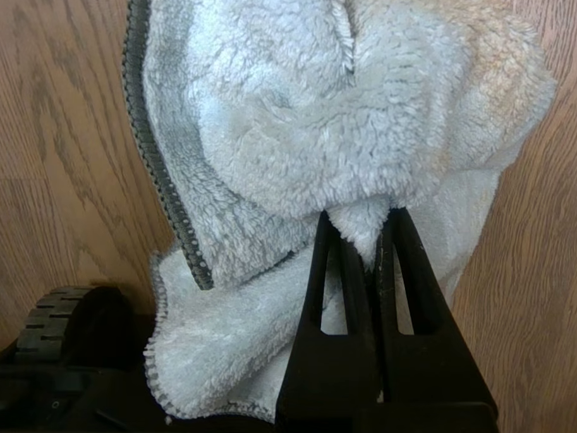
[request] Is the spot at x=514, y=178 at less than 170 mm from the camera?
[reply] no
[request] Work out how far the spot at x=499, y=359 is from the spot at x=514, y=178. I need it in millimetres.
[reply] I'd say 255 mm.
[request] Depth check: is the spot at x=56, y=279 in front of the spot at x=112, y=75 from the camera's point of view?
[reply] no
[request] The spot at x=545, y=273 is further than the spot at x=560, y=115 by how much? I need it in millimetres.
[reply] Depth difference is 71 mm.
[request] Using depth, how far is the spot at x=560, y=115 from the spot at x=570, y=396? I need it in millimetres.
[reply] approx 402 mm
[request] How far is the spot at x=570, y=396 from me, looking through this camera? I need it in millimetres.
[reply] Roughly 521 mm from the viewpoint.
